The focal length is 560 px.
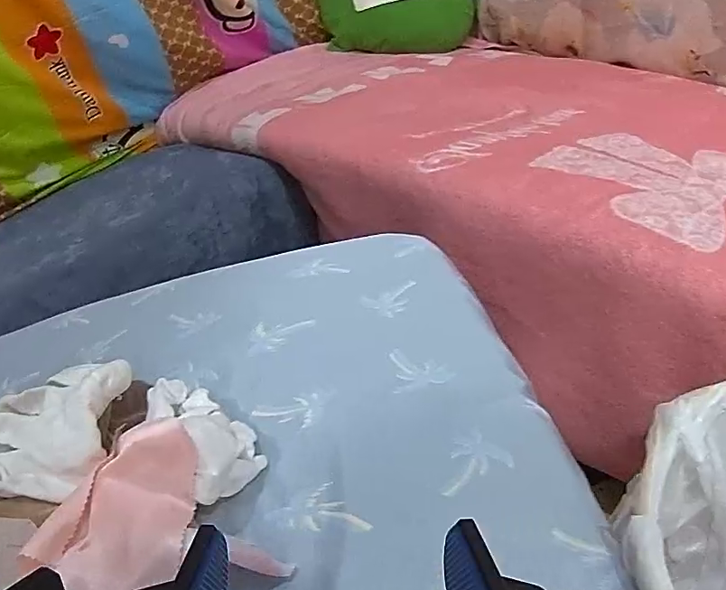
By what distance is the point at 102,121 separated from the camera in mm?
950

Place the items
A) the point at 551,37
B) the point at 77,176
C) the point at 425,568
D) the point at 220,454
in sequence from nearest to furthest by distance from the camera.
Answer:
the point at 425,568
the point at 220,454
the point at 77,176
the point at 551,37

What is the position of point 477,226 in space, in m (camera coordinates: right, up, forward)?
(0.105, 0.066, 0.513)

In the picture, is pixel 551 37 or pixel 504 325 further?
pixel 551 37

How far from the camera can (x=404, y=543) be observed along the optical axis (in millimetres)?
260

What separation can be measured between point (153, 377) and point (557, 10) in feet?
3.440

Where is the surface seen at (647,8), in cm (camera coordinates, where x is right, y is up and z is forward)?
(51.6, 55.3, 83.9)

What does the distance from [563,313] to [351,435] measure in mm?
237

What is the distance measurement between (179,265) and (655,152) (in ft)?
2.007

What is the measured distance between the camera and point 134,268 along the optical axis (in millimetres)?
700

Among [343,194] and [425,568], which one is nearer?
[425,568]

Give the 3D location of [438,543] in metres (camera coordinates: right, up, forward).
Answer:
(0.039, -0.122, 0.258)

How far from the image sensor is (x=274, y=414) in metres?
0.353

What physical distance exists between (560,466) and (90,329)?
0.419 m

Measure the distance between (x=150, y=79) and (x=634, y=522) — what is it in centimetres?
107.4

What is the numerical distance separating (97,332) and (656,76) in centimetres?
95.6

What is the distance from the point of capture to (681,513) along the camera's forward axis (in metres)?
0.326

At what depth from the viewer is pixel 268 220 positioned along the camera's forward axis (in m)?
0.815

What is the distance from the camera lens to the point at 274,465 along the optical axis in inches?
12.44

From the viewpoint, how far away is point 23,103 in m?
0.813

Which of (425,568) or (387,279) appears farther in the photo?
(387,279)

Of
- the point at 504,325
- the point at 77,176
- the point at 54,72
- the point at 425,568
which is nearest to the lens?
the point at 425,568

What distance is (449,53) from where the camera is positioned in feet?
3.540
